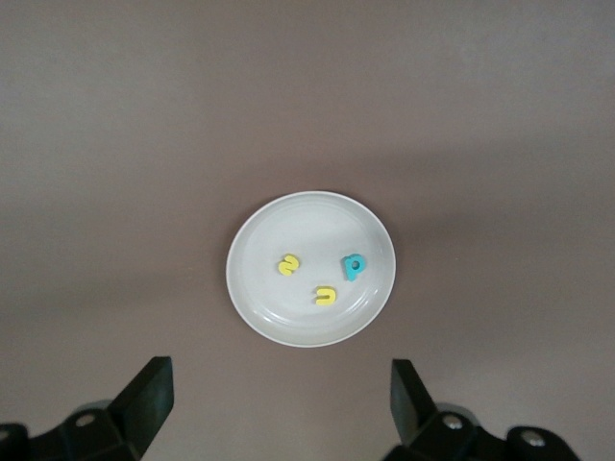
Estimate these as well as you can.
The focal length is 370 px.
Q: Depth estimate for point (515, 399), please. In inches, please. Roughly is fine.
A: 22 inches.
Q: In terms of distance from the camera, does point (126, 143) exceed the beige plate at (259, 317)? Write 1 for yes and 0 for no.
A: 0
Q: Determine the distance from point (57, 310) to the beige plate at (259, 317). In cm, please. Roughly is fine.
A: 24 centimeters.
